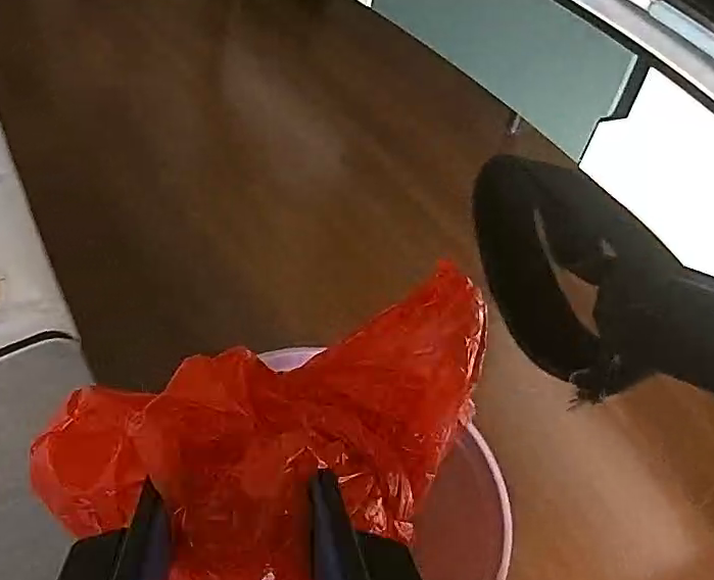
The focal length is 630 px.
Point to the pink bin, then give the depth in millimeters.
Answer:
(489, 513), 399 millimeters

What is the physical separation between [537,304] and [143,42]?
1.381m

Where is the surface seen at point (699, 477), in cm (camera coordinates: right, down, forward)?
(51.4, 25.8, 79.7)

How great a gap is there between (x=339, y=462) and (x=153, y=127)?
1.070 m

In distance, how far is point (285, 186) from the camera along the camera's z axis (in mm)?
1015

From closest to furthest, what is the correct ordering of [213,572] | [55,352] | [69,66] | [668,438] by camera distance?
[213,572] → [55,352] → [668,438] → [69,66]

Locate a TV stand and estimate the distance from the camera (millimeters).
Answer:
(498, 1), 926 millimeters

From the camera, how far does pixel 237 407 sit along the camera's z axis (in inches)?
4.32

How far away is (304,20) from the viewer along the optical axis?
4.865ft

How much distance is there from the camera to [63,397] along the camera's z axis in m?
0.238

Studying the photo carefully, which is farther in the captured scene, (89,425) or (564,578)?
(564,578)

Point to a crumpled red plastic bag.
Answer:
(275, 420)

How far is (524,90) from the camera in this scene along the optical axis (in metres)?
0.961

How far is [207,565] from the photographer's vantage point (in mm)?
97

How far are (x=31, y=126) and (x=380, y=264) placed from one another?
680mm

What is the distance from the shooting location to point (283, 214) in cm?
96.7

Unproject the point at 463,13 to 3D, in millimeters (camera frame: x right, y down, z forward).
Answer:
(196, -469, 997)

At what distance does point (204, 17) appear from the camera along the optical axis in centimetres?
141.7

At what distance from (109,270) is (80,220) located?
118mm
